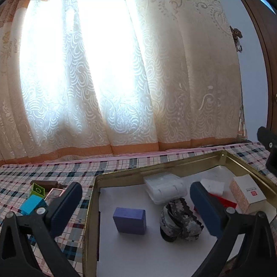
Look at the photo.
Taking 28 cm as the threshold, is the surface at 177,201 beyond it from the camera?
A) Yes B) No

B

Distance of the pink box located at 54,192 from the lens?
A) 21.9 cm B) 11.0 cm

A

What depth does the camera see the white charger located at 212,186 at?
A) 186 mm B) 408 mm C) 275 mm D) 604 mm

A

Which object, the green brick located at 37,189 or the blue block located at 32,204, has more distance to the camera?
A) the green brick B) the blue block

A

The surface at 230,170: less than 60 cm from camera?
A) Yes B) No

A

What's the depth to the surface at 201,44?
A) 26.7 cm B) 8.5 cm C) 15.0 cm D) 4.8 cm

A

